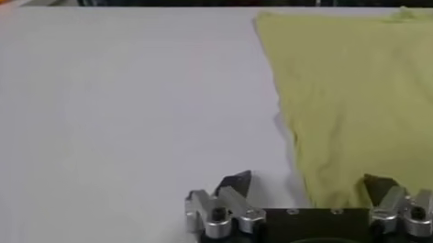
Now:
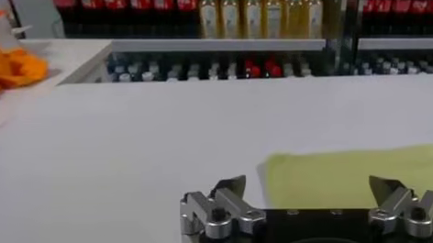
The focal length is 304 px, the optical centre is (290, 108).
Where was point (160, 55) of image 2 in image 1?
[141, 1]
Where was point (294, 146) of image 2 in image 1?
[245, 58]
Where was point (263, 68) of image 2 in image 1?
hidden
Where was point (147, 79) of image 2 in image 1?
hidden
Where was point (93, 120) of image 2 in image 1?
[48, 35]
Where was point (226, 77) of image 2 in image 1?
hidden
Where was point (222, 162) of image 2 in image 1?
[170, 69]
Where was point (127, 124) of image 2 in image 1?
[82, 39]
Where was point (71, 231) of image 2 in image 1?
[12, 114]
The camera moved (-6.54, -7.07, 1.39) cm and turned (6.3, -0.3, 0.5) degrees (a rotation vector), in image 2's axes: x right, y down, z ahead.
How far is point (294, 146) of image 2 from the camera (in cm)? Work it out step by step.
Match in image 1: (245, 58)
Lens distortion: small
With the camera's turn undone = (245, 58) rotated by (-6.3, 0.3, -0.5) degrees = (247, 92)
Parallax in y = 92 - 146 = -54 px
Pixels from centre = 92 - 108 = -16 px
Depth = (focal length * move down - pixels from centre * move ahead) / parallax = (304 * (-7.07) - (-16) * 1.39) / (-54) = (-2149.28 - (-22.24)) / (-54) = -2127.04 / (-54) = 39.4 cm
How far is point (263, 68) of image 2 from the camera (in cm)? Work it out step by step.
Match in image 1: hidden, so can't triangulate
Estimated depth ~ 119.1 cm
